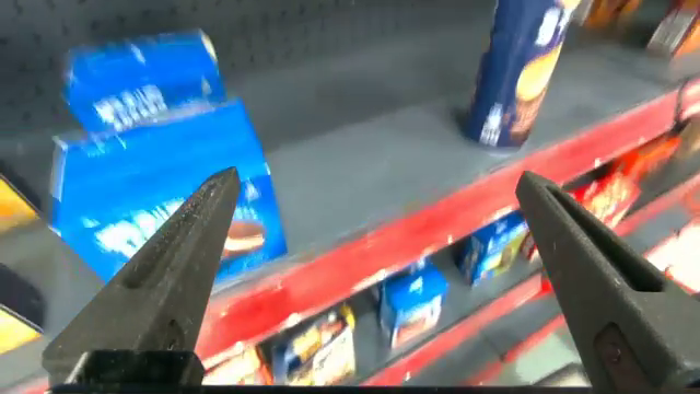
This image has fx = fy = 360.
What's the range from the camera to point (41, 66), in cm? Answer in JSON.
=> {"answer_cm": 34.7}
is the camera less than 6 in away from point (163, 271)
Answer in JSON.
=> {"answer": true}
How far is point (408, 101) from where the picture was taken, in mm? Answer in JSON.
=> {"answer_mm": 397}
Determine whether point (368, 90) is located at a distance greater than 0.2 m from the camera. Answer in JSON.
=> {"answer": true}
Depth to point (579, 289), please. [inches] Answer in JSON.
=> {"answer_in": 3.6}
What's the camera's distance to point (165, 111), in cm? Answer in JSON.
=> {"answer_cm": 28.6}
